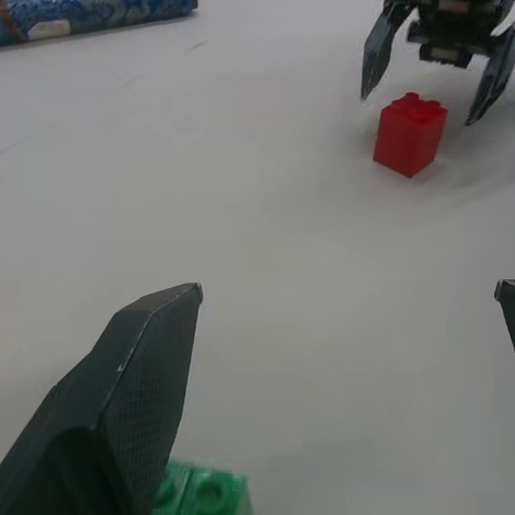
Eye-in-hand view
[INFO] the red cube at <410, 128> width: 38 mm
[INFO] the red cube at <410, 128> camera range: 254 mm
